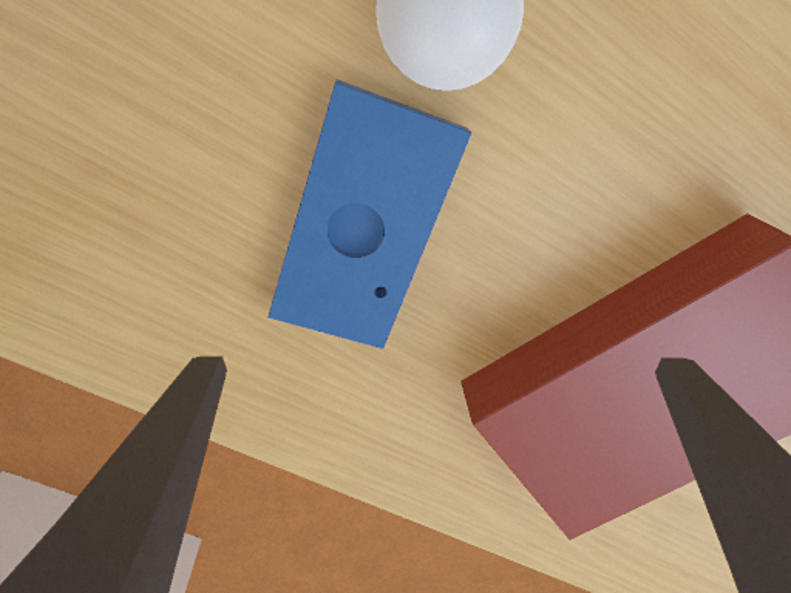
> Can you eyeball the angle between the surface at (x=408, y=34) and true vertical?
About 47°.
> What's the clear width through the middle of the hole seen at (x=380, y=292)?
About 0.007 metres.
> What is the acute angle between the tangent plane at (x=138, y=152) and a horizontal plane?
About 0°.
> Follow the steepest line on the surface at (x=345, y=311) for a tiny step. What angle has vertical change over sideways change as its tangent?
About 0°.
